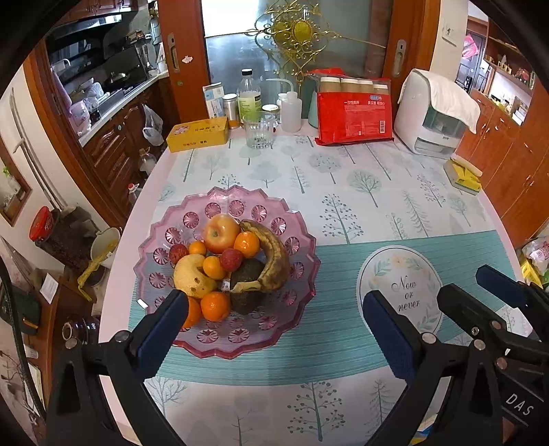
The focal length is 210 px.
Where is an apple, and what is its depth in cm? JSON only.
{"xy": [221, 233], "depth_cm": 31.3}
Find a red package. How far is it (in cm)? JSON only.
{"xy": [353, 117], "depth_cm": 49.5}
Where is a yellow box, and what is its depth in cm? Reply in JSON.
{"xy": [198, 134], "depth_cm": 52.7}
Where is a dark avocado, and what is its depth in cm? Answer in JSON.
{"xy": [246, 302], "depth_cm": 27.1}
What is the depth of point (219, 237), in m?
0.314
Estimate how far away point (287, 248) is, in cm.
32.6
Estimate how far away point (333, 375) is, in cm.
24.7
